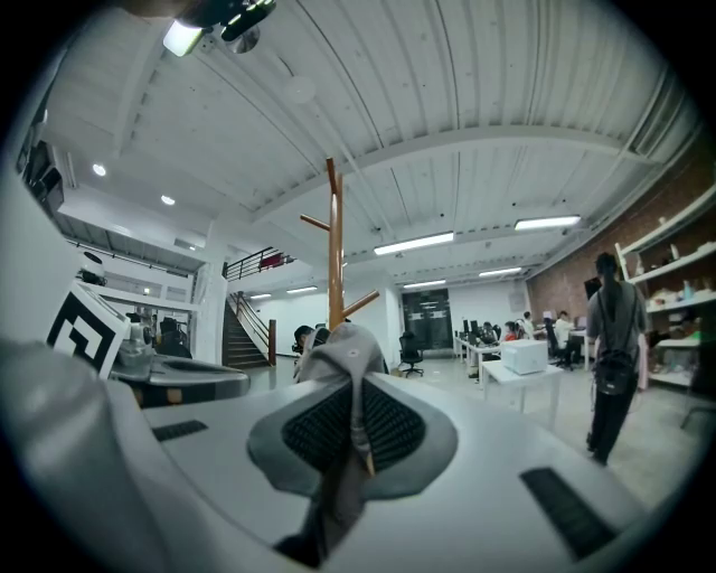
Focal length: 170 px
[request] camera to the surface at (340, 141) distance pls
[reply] 1053 mm
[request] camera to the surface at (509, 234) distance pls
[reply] 2372 mm
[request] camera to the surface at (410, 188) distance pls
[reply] 1812 mm
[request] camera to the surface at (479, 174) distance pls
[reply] 1478 mm
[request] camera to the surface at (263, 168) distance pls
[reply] 1398 mm
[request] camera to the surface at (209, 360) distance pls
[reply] 1270 mm
